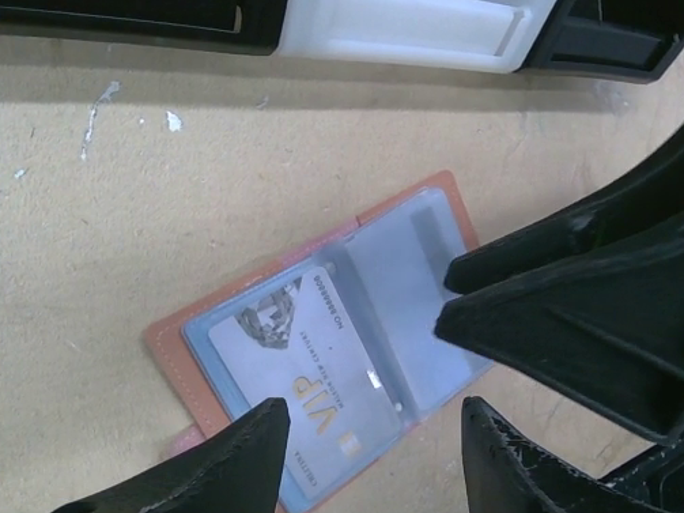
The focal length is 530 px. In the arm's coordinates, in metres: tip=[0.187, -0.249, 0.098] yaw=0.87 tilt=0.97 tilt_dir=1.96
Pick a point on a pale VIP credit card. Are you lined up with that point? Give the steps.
Pale VIP credit card: at (291, 346)
Where the gripper would land if lowered vertically: (267, 378)
Gap right in the picture ≈ 0.011 m
Gap up in the picture ≈ 0.013 m
Picture right, in the arm's axes = (cos(yaw), sin(yaw)) = (cos(0.87), sin(0.87)) = (0.645, 0.764)
Picture up, in the arm's axes = (-sin(yaw), cos(yaw)) = (-0.764, 0.645)
Move = gap right × picture right + gap up × picture up = 0.011 × (0.645, 0.764) + 0.013 × (-0.764, 0.645) = (-0.003, 0.017) m
Target = tip + move = (0.187, -0.249) + (-0.003, 0.017) = (0.184, -0.232) m
Length of the move = √((-0.003)² + 0.017²) = 0.017 m
Lined up (within 0.02 m)? 0.017 < 0.02, so yes
